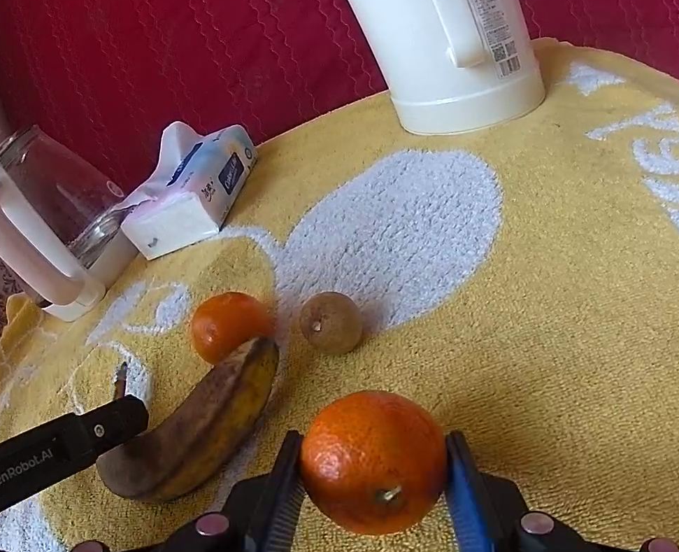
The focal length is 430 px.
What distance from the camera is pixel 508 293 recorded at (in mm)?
165

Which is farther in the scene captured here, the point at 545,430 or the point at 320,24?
the point at 320,24

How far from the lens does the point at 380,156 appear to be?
31.7 cm

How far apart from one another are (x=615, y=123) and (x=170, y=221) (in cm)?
33.9

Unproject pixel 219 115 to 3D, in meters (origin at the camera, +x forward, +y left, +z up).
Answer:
(0.729, 0.219, 0.297)

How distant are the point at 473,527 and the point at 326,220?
8.44 inches

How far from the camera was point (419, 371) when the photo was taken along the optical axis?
0.16 m

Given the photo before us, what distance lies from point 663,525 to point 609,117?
253mm

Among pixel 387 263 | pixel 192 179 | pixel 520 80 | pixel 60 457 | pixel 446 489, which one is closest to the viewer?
pixel 446 489

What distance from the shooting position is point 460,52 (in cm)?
23.1

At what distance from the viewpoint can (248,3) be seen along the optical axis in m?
0.63

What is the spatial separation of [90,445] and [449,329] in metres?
0.15

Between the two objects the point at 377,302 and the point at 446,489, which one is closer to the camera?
the point at 446,489

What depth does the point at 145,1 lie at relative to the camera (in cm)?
63.7

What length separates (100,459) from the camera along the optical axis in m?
0.17

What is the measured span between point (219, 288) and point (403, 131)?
19.5 centimetres

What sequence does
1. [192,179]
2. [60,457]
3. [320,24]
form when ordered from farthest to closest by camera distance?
[320,24] > [192,179] > [60,457]

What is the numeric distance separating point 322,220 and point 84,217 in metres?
0.27

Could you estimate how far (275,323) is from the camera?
21.6 cm

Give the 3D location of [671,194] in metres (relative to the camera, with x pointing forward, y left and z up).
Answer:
(0.160, -0.158, 0.046)

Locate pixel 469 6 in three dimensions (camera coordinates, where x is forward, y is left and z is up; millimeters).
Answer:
(209, -71, 162)

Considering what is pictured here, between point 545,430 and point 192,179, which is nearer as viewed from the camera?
point 545,430

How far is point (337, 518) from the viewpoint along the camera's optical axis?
0.10 m
